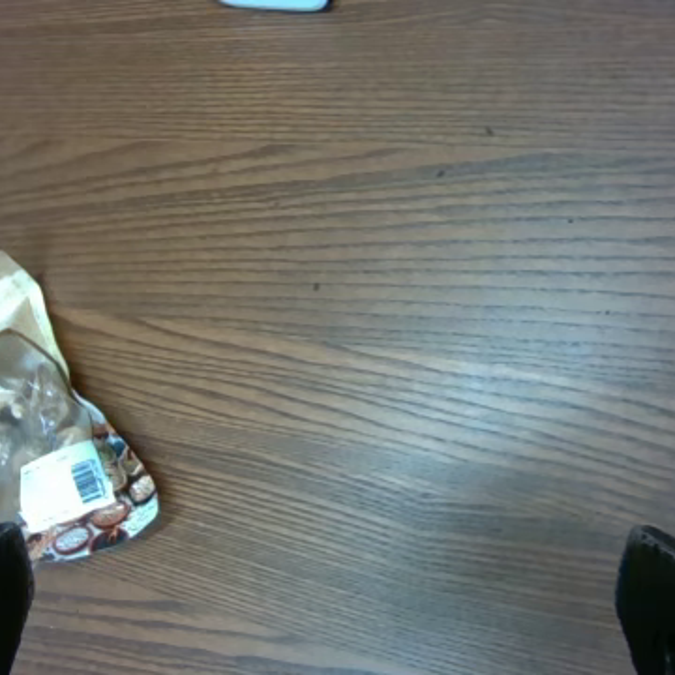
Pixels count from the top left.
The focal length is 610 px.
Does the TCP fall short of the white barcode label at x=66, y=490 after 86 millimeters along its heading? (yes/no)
Yes.

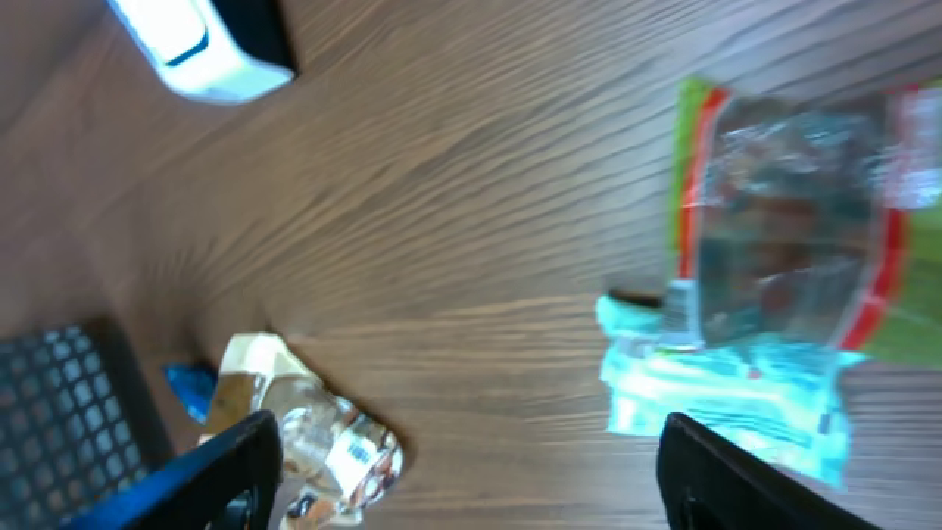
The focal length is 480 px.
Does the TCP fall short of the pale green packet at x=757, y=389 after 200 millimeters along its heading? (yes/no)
No.

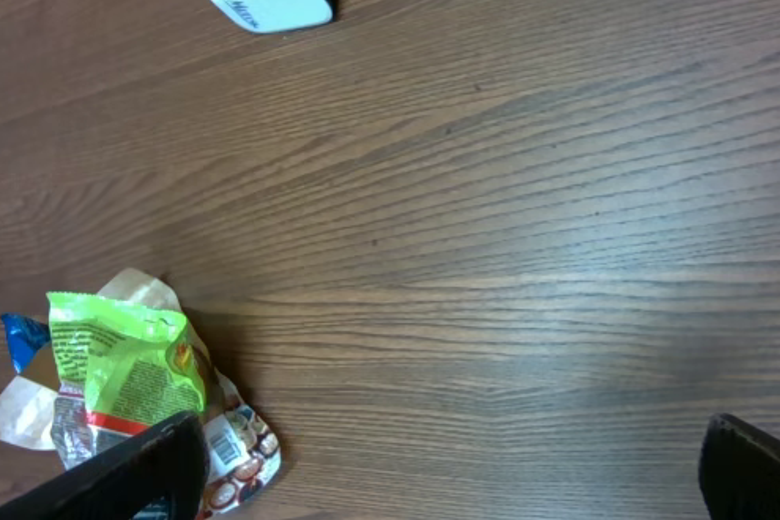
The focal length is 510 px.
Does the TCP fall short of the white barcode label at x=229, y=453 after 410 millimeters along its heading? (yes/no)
No.

